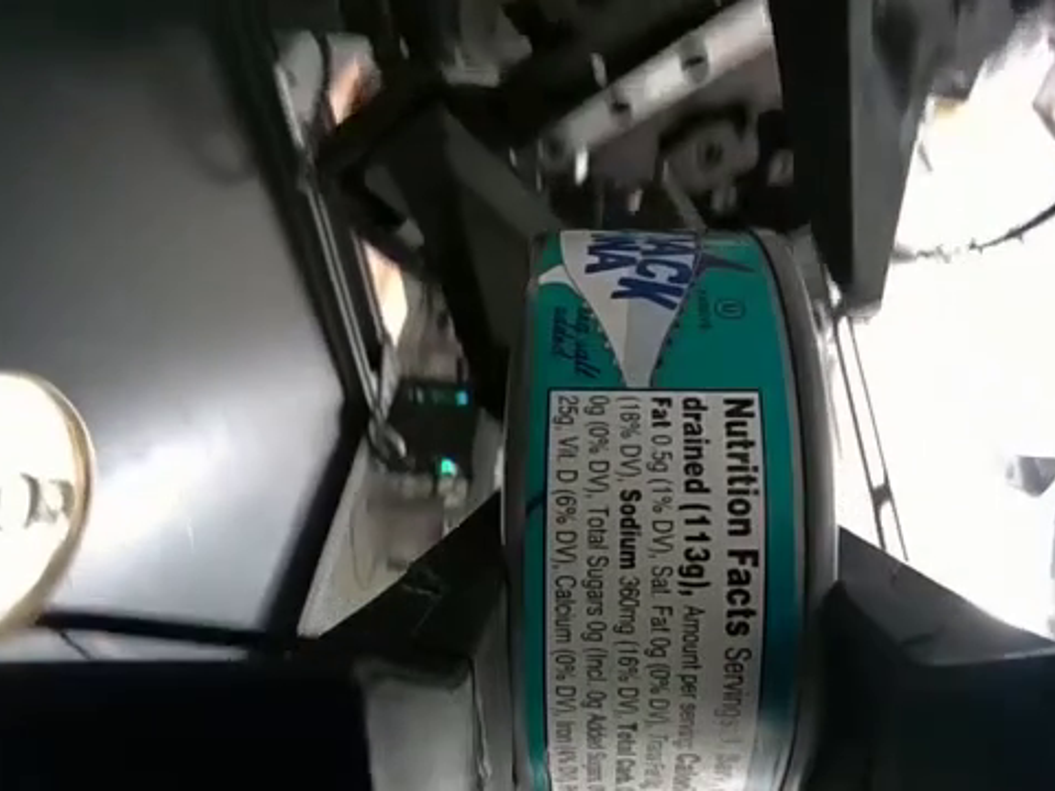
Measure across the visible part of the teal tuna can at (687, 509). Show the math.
True span: about 3.0 cm
Edge pixels: (507, 513), (803, 508)
Span in the image = sqrt((803 - 507)^2 + (513 - 508)^2) = 296 px
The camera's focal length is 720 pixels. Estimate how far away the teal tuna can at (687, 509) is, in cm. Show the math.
Distance = focal length * true span / span in the image = 720 * 3.0 / 296 = 7.3 cm
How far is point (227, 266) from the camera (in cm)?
41.4
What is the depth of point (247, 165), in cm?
42.6
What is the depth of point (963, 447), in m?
2.89
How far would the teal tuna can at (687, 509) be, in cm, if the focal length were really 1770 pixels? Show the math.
Distance = focal length * true span / span in the image = 1770 * 3.0 / 296 = 17.9 cm
